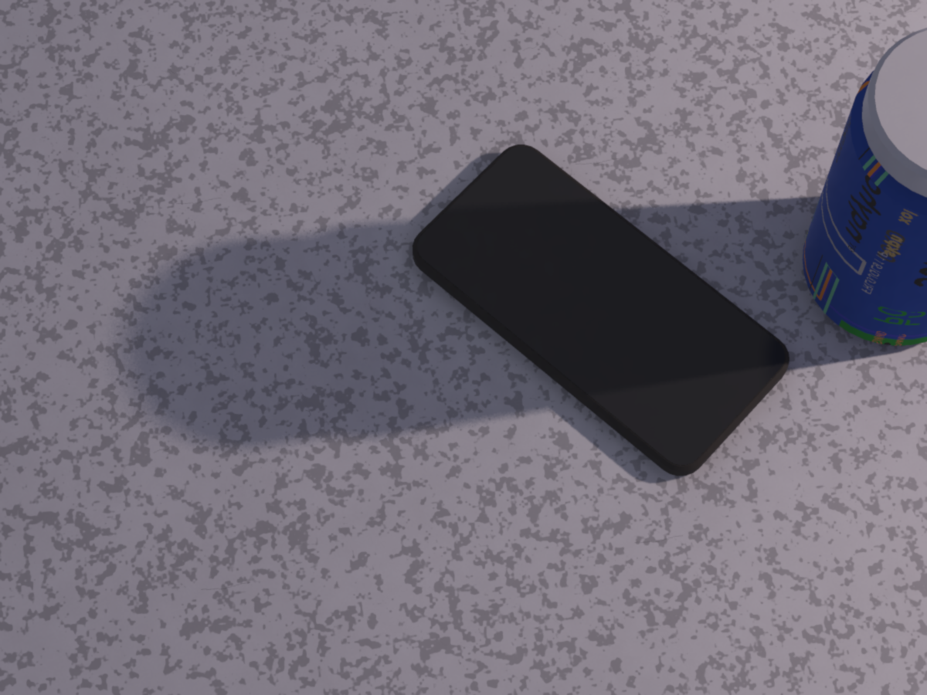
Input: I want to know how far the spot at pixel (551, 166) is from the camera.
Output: 32 inches
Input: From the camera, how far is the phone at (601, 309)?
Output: 31 inches
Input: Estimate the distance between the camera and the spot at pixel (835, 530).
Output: 30 inches
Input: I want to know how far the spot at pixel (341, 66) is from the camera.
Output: 33 inches
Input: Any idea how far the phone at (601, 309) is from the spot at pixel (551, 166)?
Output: 3 inches
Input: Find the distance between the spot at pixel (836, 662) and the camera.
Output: 29 inches
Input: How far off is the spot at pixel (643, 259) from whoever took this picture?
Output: 31 inches
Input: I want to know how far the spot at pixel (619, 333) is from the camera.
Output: 31 inches
